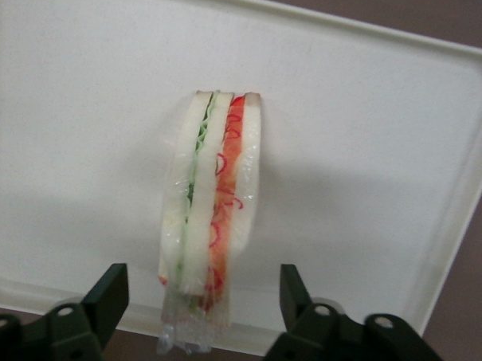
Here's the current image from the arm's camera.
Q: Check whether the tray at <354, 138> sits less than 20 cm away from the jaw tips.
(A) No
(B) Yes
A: B
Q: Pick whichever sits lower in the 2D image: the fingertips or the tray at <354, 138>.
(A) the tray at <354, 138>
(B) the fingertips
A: B
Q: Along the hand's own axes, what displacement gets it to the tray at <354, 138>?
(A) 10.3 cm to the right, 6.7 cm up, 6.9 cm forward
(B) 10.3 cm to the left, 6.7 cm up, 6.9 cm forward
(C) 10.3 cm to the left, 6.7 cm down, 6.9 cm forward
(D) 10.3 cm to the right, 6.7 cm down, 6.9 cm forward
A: A
